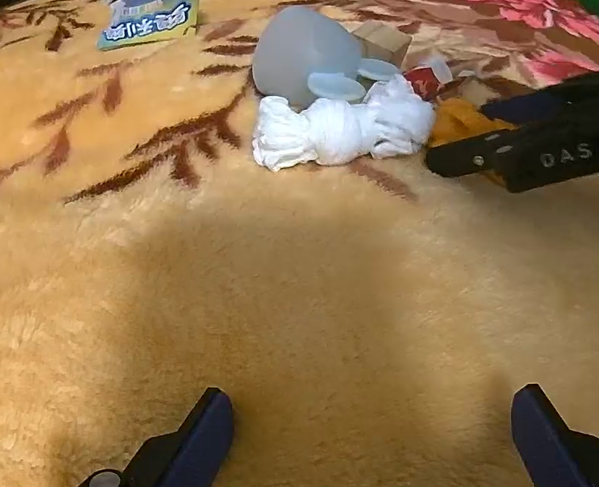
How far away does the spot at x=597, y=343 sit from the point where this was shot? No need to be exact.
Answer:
0.12 metres
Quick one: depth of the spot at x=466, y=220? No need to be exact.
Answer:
0.18 metres
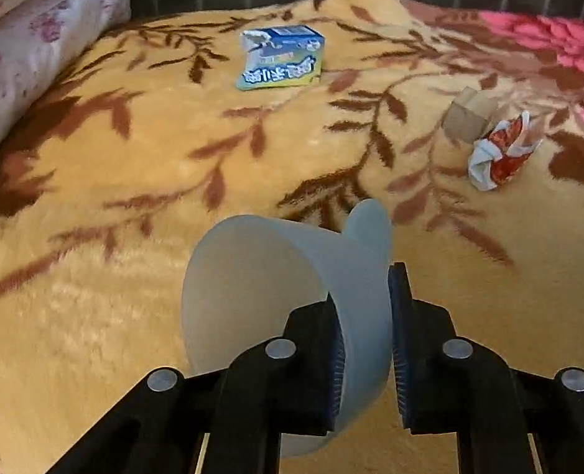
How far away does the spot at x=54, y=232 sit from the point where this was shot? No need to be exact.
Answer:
0.22 metres
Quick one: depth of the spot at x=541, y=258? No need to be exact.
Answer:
0.20 metres
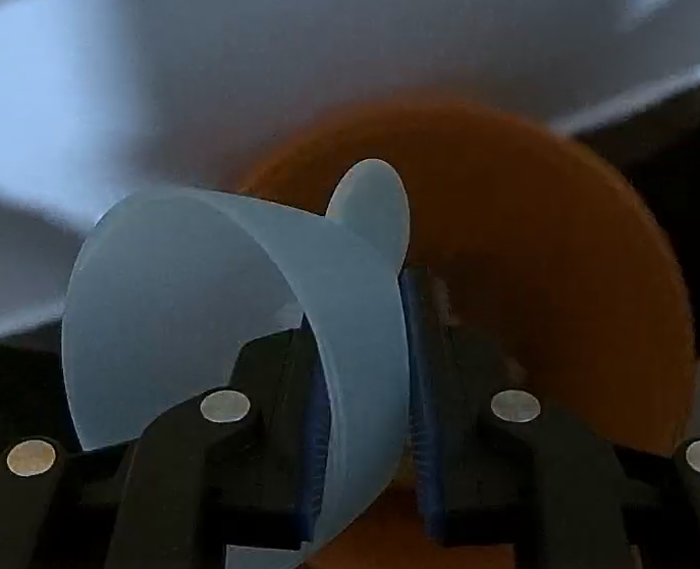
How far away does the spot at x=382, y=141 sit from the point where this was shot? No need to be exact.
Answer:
0.31 metres
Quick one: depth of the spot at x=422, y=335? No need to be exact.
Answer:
0.10 metres
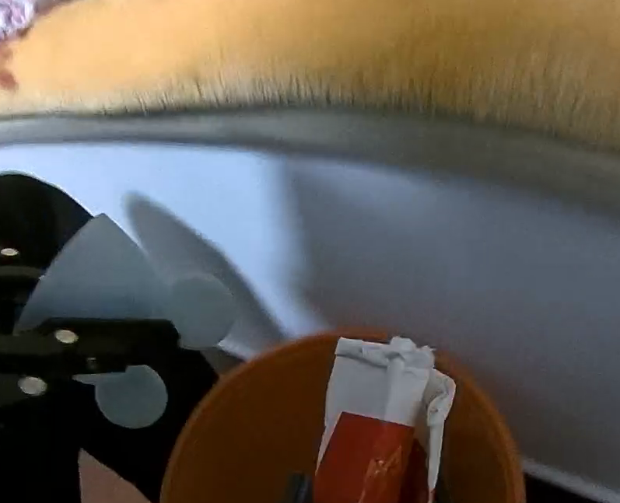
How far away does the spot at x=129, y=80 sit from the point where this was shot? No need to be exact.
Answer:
0.23 metres
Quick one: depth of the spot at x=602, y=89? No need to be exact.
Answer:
0.12 metres
